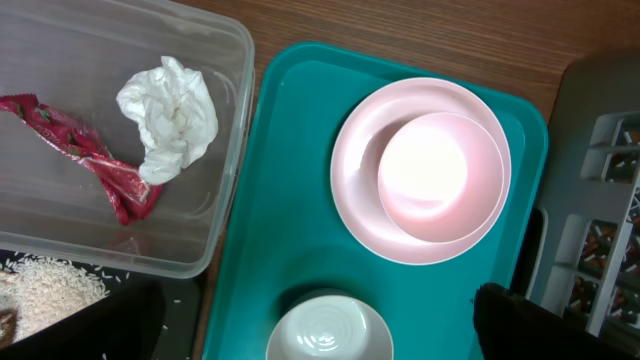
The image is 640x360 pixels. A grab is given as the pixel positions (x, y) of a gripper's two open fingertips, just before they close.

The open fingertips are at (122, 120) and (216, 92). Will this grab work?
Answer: Yes

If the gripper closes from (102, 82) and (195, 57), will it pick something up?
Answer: No

